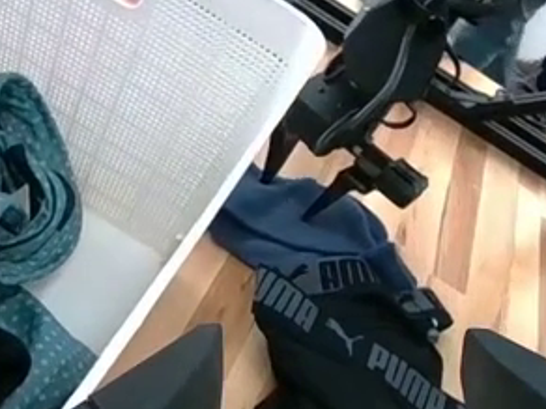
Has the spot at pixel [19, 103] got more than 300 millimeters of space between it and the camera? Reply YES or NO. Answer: YES
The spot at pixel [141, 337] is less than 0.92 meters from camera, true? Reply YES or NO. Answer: YES
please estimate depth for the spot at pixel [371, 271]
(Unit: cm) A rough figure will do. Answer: 51 centimeters
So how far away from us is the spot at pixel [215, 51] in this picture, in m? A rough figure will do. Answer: 0.36 meters
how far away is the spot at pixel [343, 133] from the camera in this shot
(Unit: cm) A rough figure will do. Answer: 46 centimeters
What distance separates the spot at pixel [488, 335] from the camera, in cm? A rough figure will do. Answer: 10 centimeters
